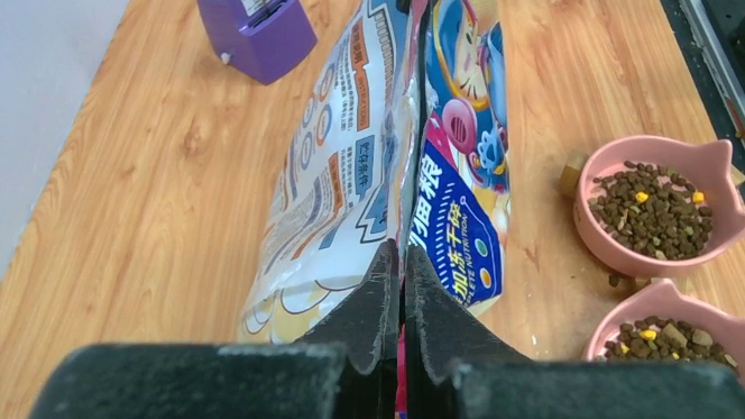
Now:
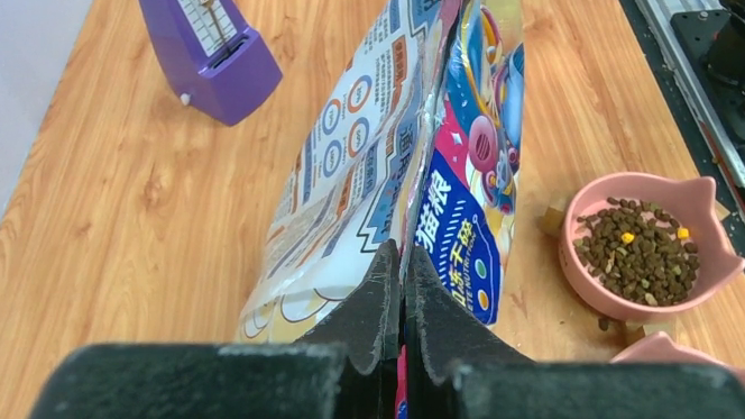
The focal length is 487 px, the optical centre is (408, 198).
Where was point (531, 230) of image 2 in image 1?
[547, 191]
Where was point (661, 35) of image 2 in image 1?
[692, 13]
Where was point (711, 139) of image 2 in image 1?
[736, 115]
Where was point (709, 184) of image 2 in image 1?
[726, 147]
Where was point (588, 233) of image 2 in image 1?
[603, 192]
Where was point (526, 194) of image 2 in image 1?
[545, 158]
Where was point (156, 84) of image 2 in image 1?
[199, 44]
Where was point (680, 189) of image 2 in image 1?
[697, 152]
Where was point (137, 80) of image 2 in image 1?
[182, 41]
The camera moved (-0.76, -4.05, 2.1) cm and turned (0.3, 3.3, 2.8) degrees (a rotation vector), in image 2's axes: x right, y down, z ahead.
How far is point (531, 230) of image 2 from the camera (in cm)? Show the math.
In image 1: (547, 191)
Lens distortion: small
Corrected for the turn = (547, 191) rotated by (-0.3, -3.3, -2.8) degrees = (517, 188)
Shift in y = 188 - 230 = -42 px
Pixels from centre = 188 - 198 = -10 px
Depth = (focal length × move down - pixels from centre × move ahead) / shift = (487 × (-4.05) - (-10) × 2.1) / (-42) = (-1972.35 - (-21)) / (-42) = -1951.35 / (-42) = 46.5 cm
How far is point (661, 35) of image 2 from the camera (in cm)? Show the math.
In image 1: (692, 13)
Lens distortion: small
Corrected for the turn = (692, 13) rotated by (-0.3, -3.3, -2.8) degrees = (646, 9)
Shift in y = 9 - 35 = -26 px
Pixels from centre = 9 - 198 = -189 px
Depth = (focal length × move down - pixels from centre × move ahead) / shift = (487 × (-4.05) - (-189) × 2.1) / (-26) = (-1972.35 - (-396.9)) / (-26) = -1575.45 / (-26) = 60.6 cm
